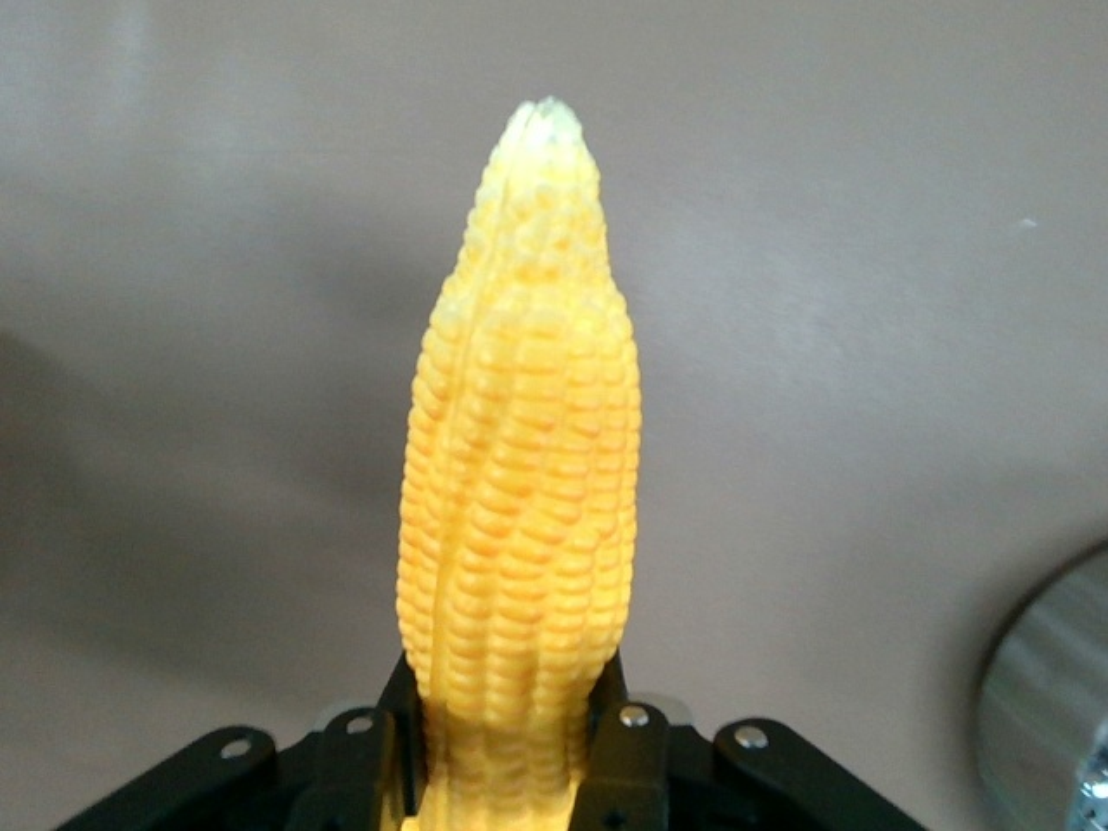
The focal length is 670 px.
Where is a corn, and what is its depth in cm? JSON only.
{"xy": [521, 459], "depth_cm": 10.9}
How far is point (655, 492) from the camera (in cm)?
37.0
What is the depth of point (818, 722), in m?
0.392
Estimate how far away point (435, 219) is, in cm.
34.7
